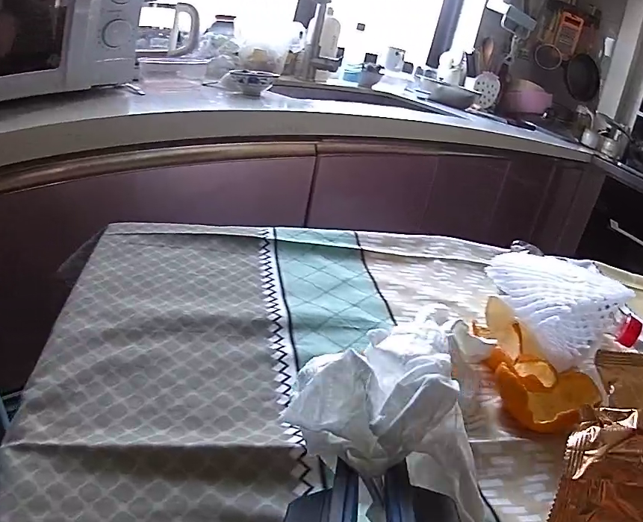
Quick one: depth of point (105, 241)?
Point (105, 241) sits about 15.4 inches away.
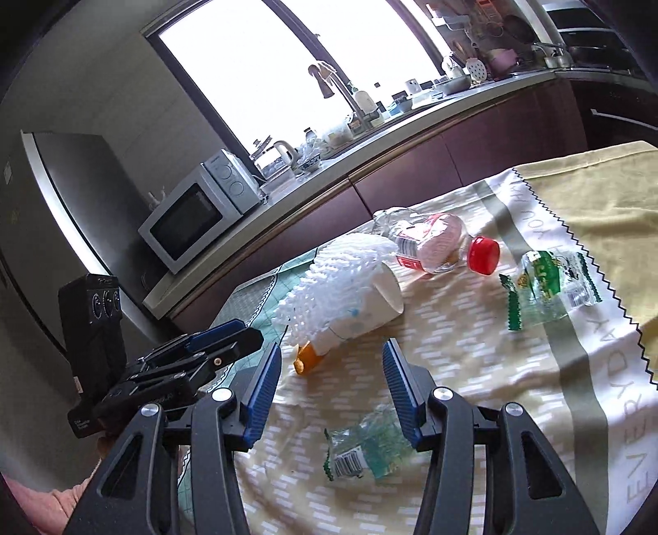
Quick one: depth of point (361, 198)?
Point (361, 198) sits about 27.0 inches away.
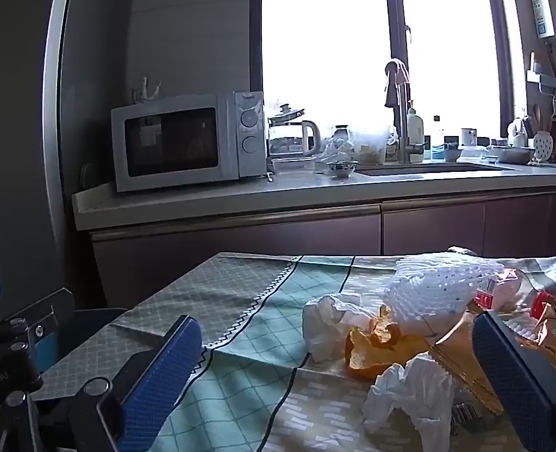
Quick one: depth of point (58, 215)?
Point (58, 215) sits about 25.4 inches away.
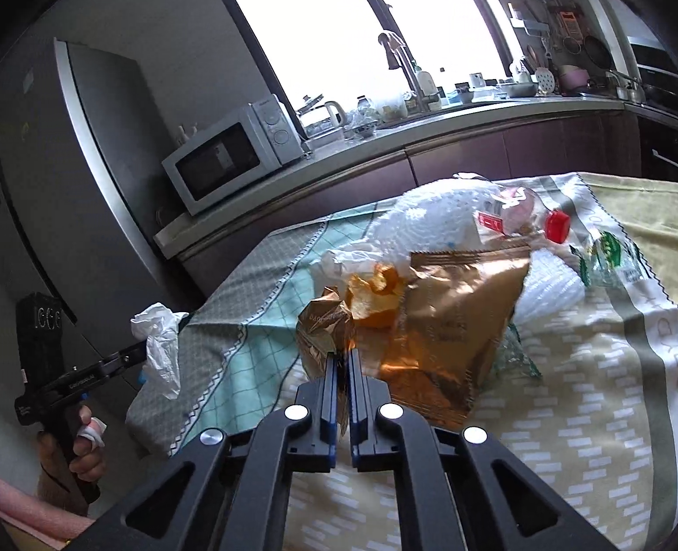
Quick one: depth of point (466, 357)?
Point (466, 357) sits about 5.0 inches away.
